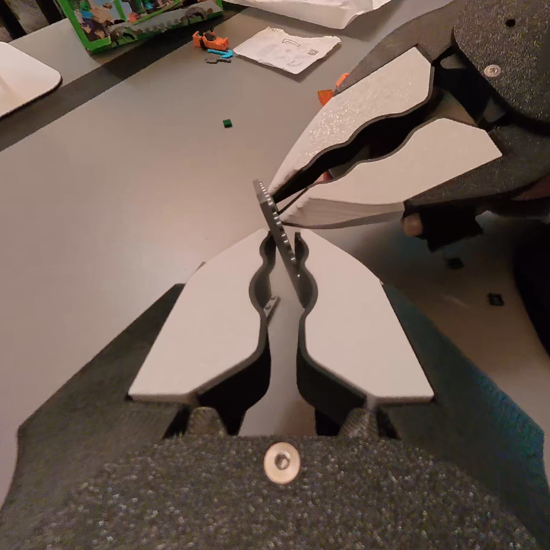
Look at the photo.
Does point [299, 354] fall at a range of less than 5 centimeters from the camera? No.
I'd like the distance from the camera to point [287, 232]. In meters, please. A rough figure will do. 0.24 meters.
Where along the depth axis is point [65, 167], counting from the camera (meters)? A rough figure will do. 0.28 meters.
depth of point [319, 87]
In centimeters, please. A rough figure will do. 32 centimeters.
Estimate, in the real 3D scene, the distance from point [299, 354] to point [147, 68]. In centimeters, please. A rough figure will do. 42 centimeters.
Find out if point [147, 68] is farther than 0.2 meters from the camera Yes.
